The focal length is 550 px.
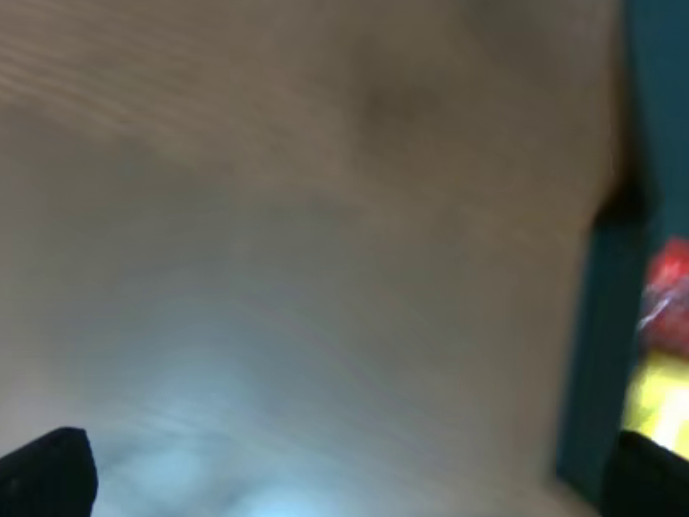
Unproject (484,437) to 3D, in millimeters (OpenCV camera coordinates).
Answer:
(99, 127, 391)

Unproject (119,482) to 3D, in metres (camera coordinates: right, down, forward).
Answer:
(-0.152, 0.151, 0.370)

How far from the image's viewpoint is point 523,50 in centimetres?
40.0

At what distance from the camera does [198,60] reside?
1.250ft

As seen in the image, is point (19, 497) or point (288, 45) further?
point (288, 45)

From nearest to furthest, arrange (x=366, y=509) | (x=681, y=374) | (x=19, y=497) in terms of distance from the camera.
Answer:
1. (x=19, y=497)
2. (x=681, y=374)
3. (x=366, y=509)

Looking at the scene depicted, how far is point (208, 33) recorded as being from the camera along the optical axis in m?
0.382

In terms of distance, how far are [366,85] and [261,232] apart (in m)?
0.127

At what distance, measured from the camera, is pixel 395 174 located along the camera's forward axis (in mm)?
390

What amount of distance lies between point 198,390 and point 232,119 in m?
0.187

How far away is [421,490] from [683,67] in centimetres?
35.2

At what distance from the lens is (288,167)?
384 millimetres

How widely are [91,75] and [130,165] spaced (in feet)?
0.220

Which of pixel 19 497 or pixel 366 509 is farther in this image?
pixel 366 509

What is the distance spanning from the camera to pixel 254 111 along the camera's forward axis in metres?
0.383

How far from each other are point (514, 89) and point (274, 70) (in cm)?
17.2

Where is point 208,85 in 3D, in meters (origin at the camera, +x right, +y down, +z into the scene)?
(-0.094, -0.119, 0.381)

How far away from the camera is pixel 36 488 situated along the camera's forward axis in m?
0.081

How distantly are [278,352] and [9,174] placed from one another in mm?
217

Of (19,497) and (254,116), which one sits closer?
(19,497)

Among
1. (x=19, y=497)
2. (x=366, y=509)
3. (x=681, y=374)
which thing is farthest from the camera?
(x=366, y=509)

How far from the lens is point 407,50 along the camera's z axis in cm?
39.3

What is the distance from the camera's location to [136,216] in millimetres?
375
